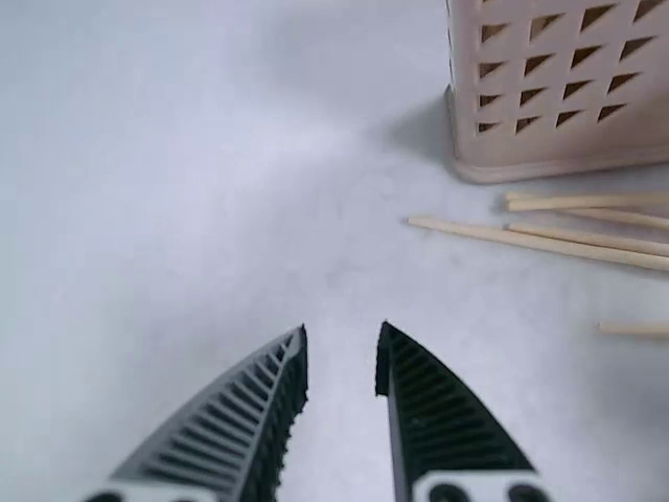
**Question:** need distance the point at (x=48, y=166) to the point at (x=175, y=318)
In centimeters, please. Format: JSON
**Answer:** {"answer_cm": 14.9}

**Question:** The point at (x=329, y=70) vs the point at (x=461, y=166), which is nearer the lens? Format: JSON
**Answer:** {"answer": "point at (x=461, y=166)"}

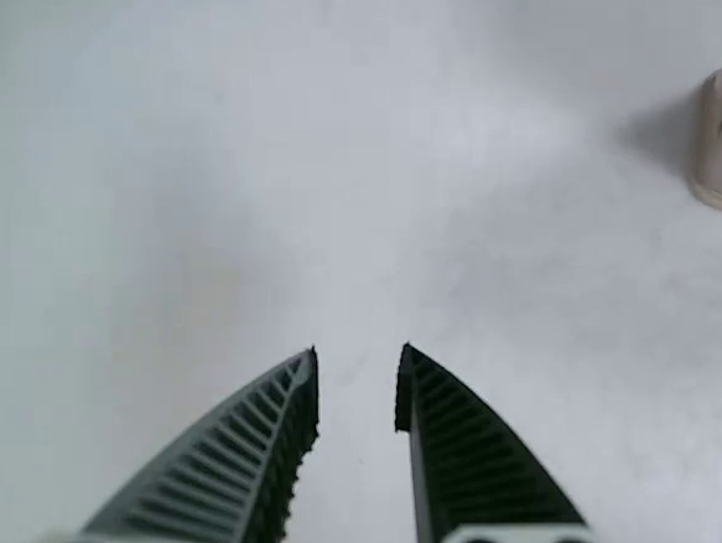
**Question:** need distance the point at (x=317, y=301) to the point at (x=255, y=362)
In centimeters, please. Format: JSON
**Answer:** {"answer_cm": 4.7}

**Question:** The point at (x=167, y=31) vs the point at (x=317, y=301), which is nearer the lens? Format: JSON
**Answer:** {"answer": "point at (x=317, y=301)"}

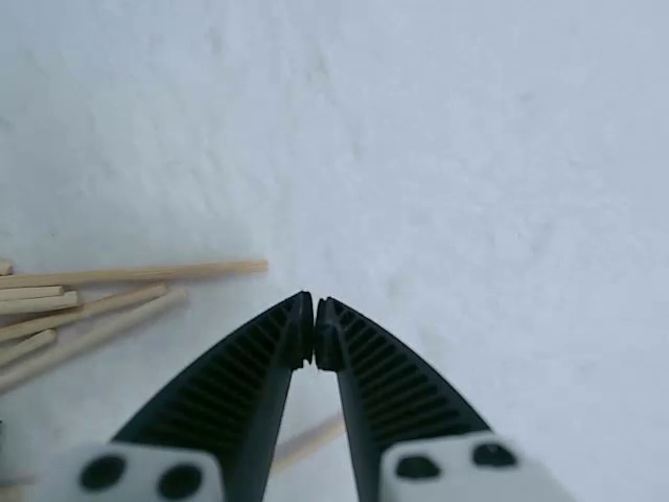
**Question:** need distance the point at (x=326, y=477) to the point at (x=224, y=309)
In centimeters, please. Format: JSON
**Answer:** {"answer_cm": 8.2}

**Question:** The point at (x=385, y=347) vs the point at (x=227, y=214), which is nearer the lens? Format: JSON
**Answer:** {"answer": "point at (x=385, y=347)"}

